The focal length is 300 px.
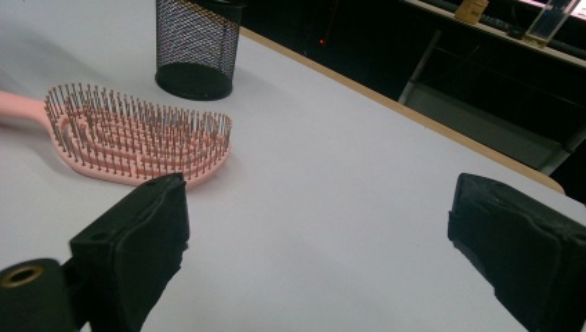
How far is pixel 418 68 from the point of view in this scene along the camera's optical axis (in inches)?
60.91

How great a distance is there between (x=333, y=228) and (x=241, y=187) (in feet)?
0.252

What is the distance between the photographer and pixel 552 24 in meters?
1.003

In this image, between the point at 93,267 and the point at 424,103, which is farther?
the point at 424,103

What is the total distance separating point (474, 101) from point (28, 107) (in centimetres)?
176.4

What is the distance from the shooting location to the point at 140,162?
20.1 centimetres

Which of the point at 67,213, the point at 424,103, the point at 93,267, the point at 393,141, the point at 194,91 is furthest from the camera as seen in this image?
the point at 424,103

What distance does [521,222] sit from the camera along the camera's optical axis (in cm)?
6.5

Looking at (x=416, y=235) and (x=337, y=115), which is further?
(x=337, y=115)

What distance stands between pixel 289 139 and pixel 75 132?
0.577ft

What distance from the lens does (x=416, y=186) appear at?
29.8cm

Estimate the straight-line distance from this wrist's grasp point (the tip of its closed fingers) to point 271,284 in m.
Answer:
0.092

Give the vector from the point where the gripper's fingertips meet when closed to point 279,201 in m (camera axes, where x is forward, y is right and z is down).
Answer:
(0.119, -0.018, 0.021)

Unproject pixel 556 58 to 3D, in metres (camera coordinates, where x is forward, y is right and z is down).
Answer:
(0.880, 0.778, -0.316)

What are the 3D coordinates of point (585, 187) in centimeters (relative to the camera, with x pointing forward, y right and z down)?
(133.5, 130.8, 9.6)

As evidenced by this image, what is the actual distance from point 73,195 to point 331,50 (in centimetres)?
198.0

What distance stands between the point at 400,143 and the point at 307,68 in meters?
0.203

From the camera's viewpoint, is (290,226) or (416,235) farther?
(416,235)

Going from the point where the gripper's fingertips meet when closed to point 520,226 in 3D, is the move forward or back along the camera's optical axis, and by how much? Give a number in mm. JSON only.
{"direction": "back", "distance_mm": 47}

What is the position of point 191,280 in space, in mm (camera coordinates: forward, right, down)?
(165, -56, 63)

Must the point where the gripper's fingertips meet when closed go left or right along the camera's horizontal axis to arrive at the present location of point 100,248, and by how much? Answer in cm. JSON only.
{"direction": "left", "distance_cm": 4.5}

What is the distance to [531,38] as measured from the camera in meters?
1.045

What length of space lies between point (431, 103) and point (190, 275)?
5.645ft

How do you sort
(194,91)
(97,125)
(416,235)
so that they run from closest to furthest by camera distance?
(97,125)
(416,235)
(194,91)

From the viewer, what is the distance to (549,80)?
4.434 feet

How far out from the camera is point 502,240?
7.0 cm

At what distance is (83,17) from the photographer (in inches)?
15.75
